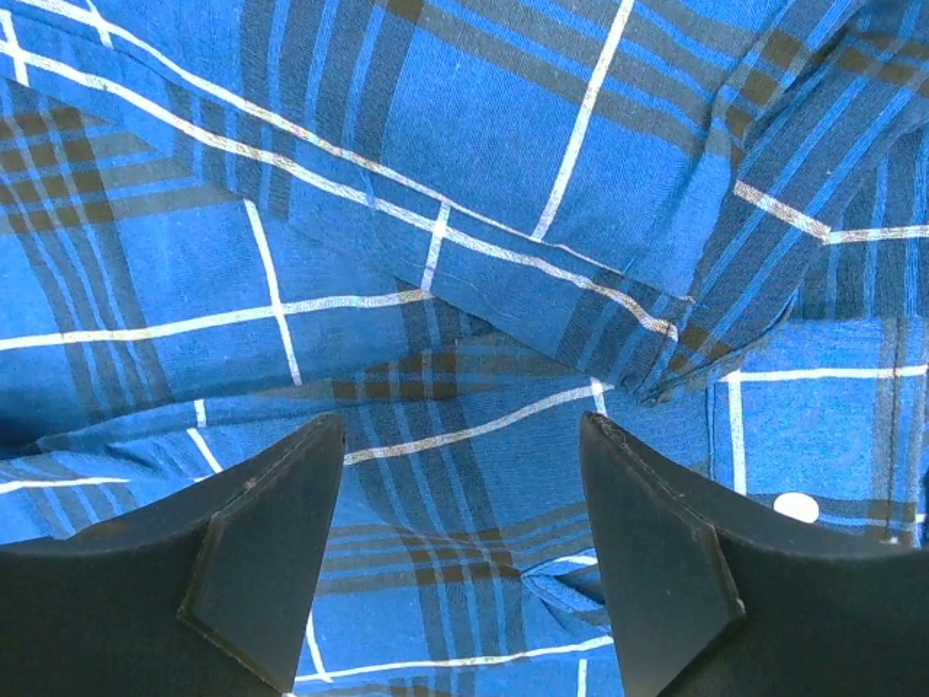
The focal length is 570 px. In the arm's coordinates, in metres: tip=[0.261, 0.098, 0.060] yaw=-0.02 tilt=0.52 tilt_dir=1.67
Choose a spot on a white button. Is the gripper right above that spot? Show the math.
White button: at (794, 504)
Spot straight below the gripper: (468, 380)
Offset right in the picture ≈ 0.104 m
Offset up in the picture ≈ -0.037 m
Picture right, in the arm's axes = (cos(yaw), sin(yaw)) = (cos(-0.02), sin(-0.02)) = (1.000, -0.020)
Picture up, in the arm's axes = (-sin(yaw), cos(yaw)) = (0.020, 1.000)
Move = offset right × picture right + offset up × picture up = 0.104 × (1.000, -0.020) + (-0.037) × (0.020, 1.000) = (0.103, -0.039) m
Goal = tip + move = (0.261, 0.098) + (0.103, -0.039) = (0.364, 0.059) m
Distance to move = √(0.103² + (-0.039)²) = 0.110 m
Lined up (within 0.02 m)? 0.110 ≥ 0.02, so no
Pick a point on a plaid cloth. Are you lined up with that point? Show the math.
Plaid cloth: at (437, 221)
Spot straight below the gripper: (468, 380)
Offset right in the picture ≈ -0.008 m
Offset up in the picture ≈ 0.050 m
Picture right, in the arm's axes = (cos(yaw), sin(yaw)) = (cos(-0.02), sin(-0.02)) = (1.000, -0.020)
Picture up, in the arm's axes = (-sin(yaw), cos(yaw)) = (0.020, 1.000)
Move = offset right × picture right + offset up × picture up = -0.008 × (1.000, -0.020) + 0.050 × (0.020, 1.000) = (-0.007, 0.050) m
Goal = tip + move = (0.261, 0.098) + (-0.007, 0.050) = (0.254, 0.148) m
Distance to move = √((-0.007)² + 0.050²) = 0.050 m
Lined up (within 0.02 m)? 0.050 ≥ 0.02, so no
